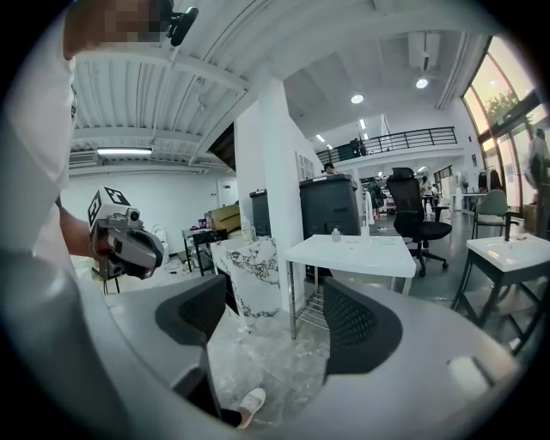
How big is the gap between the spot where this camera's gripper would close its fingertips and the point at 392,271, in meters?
0.621

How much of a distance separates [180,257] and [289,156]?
3747 mm

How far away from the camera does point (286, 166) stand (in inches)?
44.79

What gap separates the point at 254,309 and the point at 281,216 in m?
0.876

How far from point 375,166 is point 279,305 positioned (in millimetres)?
6084

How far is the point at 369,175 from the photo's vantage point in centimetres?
471.7

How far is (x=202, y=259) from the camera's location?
2075 millimetres

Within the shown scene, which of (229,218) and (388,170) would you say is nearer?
(229,218)

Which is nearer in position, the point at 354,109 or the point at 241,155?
the point at 241,155

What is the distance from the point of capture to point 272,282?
1179 millimetres

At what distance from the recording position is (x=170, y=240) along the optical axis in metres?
3.316

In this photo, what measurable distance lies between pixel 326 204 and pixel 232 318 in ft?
5.035

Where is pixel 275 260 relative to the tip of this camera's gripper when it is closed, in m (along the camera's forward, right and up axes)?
(1.107, 0.005, -0.368)

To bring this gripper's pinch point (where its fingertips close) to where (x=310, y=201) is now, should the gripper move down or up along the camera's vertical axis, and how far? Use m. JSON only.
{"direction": "up", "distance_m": 0.210}

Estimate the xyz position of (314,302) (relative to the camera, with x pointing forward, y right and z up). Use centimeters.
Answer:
(103.8, 36.0, -77.8)

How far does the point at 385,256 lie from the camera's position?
559 millimetres

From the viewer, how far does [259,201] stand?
167.7 centimetres

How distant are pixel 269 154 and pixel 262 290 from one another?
4.174ft

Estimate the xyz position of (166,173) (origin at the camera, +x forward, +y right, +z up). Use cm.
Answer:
(329.4, -347.7, 140.2)

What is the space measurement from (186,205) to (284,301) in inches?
161.29

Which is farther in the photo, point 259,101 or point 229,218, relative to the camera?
point 229,218

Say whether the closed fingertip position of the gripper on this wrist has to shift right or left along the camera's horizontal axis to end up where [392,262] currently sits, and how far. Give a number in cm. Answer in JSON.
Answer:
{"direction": "right", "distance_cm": 55.8}

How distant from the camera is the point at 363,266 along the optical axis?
0.510m

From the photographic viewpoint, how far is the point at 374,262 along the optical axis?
51.6 cm

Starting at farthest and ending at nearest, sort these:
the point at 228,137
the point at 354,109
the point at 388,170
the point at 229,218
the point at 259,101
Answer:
1. the point at 388,170
2. the point at 354,109
3. the point at 228,137
4. the point at 229,218
5. the point at 259,101

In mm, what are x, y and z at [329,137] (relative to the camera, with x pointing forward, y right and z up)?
(5291, 2534, 3726)

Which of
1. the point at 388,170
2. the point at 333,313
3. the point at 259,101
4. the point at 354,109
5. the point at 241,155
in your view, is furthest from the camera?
the point at 388,170
